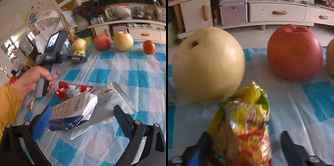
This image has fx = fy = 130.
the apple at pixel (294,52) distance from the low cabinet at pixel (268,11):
107.2 centimeters
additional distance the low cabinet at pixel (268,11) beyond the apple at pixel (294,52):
88.2 centimeters
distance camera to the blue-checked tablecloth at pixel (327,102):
14.9 centimeters
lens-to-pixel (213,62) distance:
10.7 centimeters
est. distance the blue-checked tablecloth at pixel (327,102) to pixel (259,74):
10.1 centimeters
